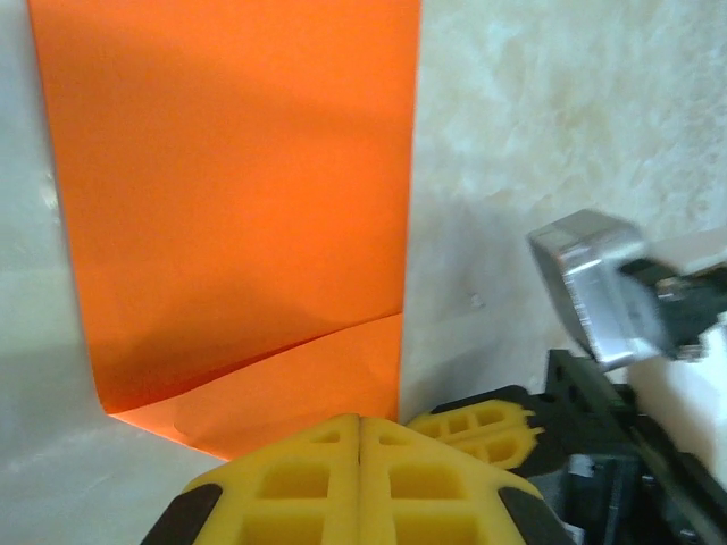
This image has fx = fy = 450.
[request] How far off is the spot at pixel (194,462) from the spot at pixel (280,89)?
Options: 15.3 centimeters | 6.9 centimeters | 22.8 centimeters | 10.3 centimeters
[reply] 10.3 centimeters
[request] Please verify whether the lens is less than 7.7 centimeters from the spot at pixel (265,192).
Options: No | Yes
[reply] No
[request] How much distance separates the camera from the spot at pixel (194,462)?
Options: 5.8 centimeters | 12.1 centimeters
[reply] 12.1 centimeters
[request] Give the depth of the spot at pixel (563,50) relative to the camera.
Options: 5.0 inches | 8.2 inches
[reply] 8.2 inches
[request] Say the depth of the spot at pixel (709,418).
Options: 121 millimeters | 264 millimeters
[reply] 121 millimeters
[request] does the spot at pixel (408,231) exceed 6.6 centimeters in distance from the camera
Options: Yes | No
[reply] Yes
